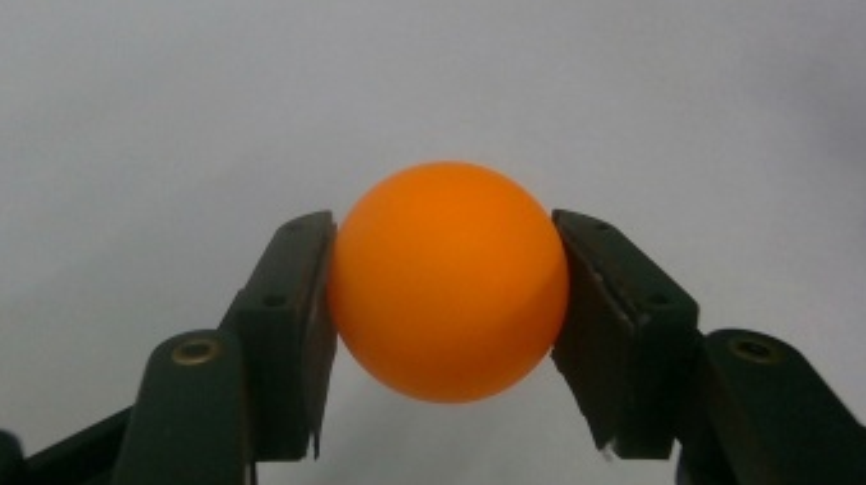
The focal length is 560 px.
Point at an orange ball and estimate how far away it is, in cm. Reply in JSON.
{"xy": [450, 269], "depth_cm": 6.8}
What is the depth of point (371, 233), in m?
0.07
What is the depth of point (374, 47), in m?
0.25
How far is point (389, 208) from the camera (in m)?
0.07
